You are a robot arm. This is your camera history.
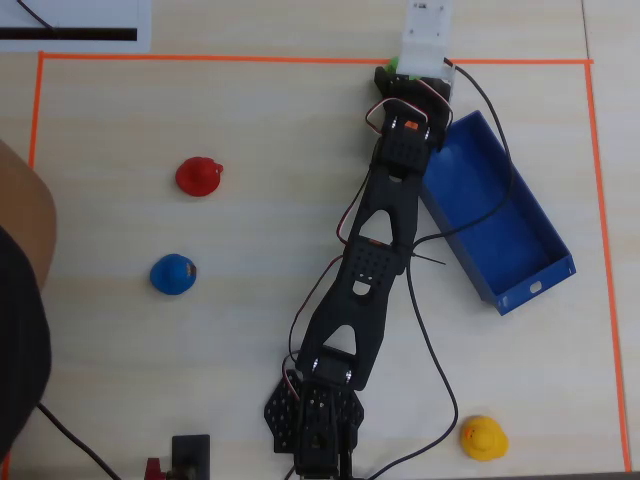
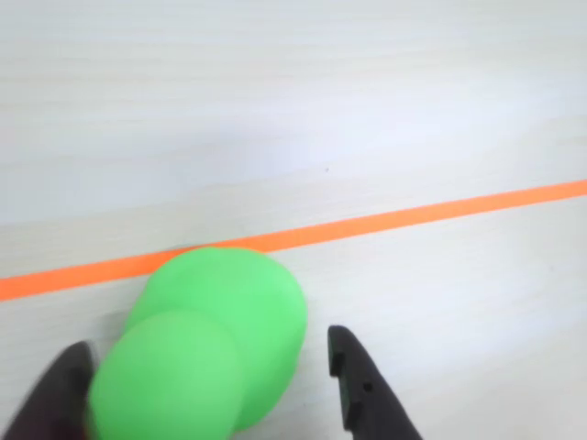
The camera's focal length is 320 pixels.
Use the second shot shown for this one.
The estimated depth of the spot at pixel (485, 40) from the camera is 251 mm.
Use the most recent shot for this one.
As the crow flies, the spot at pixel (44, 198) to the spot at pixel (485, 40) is 326 mm.
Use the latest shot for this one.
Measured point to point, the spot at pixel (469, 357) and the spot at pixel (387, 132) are 131 mm apart.
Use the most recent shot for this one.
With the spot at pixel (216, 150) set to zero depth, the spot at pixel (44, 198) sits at -26 mm.
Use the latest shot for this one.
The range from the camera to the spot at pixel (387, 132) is 196 mm.
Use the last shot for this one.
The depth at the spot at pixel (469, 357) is 145 mm.
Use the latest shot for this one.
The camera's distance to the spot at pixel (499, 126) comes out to 213 mm.
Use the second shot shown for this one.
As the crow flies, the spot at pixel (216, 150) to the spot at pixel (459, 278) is 143 mm.
